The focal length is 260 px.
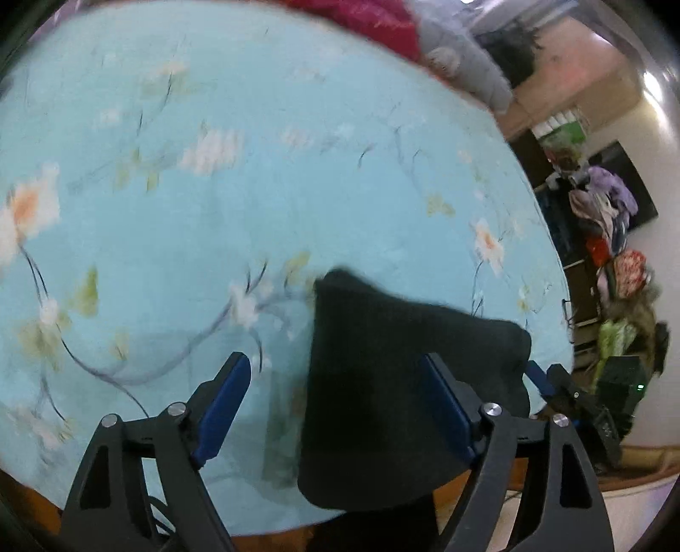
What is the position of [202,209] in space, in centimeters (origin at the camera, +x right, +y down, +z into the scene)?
(-9.8, -5.5, 16.9)

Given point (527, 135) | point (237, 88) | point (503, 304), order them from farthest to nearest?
1. point (527, 135)
2. point (503, 304)
3. point (237, 88)

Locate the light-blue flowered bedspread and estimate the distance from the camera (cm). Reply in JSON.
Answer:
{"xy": [212, 221], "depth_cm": 17.0}

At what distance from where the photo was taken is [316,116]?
0.874 feet

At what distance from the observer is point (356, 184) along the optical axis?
0.834ft

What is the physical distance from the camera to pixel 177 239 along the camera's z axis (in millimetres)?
153

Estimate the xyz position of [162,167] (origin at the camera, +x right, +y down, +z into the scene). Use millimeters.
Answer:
(-139, -95, 162)

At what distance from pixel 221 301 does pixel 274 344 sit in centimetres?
4.4

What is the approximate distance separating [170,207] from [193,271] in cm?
5.5

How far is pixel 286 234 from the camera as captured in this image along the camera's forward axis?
0.196m

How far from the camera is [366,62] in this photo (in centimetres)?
42.3

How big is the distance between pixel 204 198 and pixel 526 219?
0.673m

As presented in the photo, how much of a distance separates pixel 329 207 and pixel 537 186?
1954 millimetres

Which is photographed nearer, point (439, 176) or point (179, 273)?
point (179, 273)

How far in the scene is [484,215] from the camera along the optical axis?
0.388 m

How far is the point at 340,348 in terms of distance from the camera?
0.168 metres

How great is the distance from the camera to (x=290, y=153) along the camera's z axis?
227 millimetres

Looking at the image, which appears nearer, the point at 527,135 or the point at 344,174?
the point at 344,174
